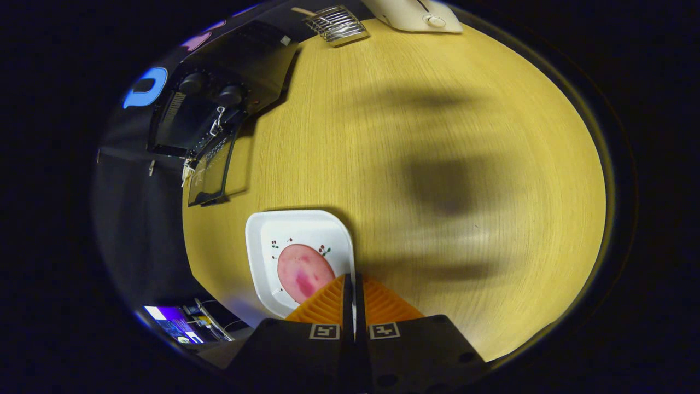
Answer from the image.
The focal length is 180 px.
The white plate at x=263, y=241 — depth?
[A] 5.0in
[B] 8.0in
B
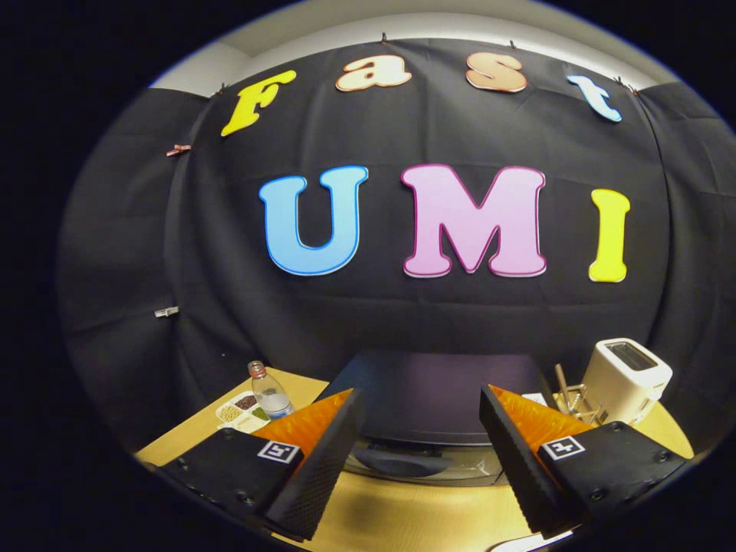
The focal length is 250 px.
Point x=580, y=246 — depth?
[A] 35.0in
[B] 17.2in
B
